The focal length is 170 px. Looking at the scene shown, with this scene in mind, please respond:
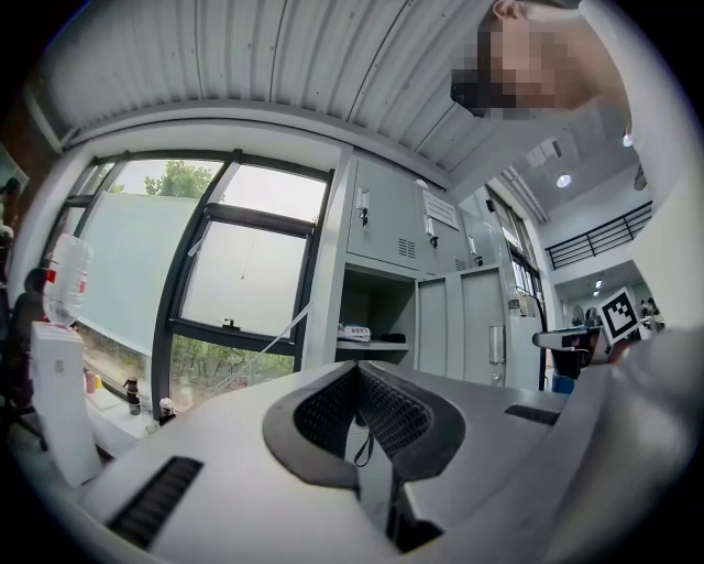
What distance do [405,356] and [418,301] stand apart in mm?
194

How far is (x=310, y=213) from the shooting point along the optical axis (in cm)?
128.0

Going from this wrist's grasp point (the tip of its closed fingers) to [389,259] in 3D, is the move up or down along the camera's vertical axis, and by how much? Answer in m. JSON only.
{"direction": "up", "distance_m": 0.120}

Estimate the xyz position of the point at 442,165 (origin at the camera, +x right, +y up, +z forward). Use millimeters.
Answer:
(1005, 1297, 1510)

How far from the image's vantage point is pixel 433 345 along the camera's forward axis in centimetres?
42.2

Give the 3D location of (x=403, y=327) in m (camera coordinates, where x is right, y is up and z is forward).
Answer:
(0.175, -0.163, 0.558)

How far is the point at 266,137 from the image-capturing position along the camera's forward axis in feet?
3.390

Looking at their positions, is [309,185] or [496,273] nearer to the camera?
[496,273]

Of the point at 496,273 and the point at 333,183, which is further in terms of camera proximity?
the point at 333,183

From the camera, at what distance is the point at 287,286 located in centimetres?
104.5

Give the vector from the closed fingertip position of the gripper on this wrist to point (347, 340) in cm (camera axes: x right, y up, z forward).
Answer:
(-2.5, -11.3, 33.6)

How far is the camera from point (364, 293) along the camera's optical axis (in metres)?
0.841

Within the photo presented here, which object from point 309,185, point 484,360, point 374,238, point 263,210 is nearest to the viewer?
point 484,360

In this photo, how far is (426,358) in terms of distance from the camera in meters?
0.428

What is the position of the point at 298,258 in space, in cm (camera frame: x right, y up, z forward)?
(-37.8, 15.9, 111.5)

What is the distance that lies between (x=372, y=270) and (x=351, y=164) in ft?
1.387

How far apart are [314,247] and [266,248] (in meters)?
0.328

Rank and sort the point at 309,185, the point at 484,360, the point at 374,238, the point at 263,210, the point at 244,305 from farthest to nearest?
the point at 309,185 → the point at 263,210 → the point at 244,305 → the point at 374,238 → the point at 484,360

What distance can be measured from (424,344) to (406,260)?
26.4cm

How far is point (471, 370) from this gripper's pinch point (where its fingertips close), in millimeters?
399

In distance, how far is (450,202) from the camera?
0.736m

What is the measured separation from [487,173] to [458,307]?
178.7 centimetres

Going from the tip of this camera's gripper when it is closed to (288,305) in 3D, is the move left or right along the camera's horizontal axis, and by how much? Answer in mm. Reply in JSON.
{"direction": "left", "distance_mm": 421}

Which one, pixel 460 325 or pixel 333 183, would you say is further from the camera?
pixel 333 183

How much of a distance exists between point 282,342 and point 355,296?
545mm

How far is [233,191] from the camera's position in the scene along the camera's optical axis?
1.097 m

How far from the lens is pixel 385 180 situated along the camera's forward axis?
59.2cm
